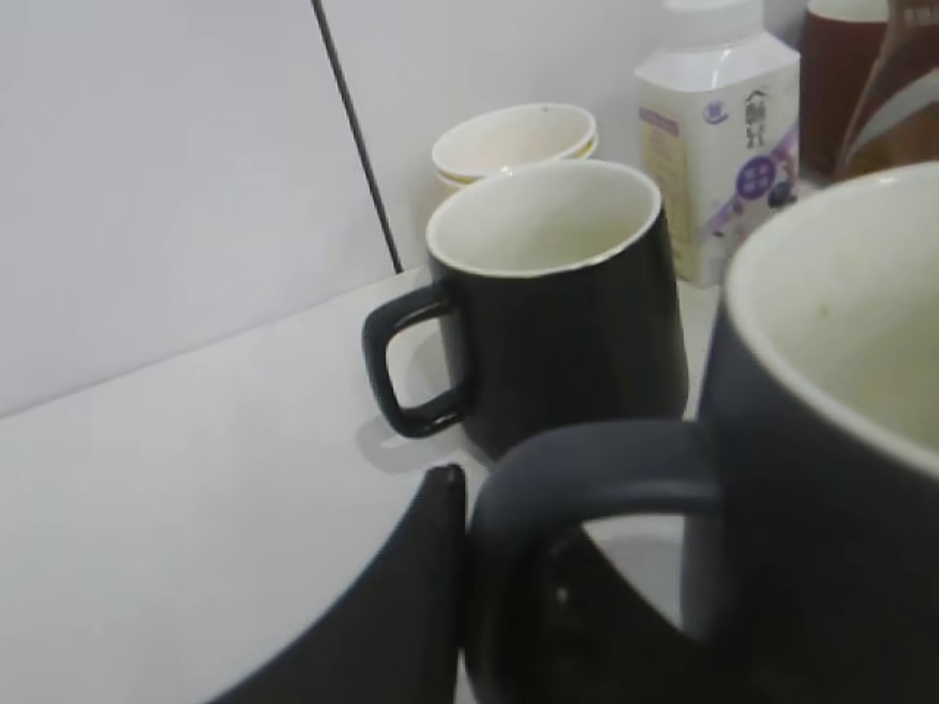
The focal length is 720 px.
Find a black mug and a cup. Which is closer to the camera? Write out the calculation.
Black mug: at (552, 294), depth ≈ 21.4 cm
Cup: at (503, 140), depth ≈ 33.2 cm
Depths: 21.4 < 33.2
Closer to the camera: black mug
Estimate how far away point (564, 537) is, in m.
0.089
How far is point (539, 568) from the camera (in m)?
0.086
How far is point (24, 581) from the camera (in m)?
0.266
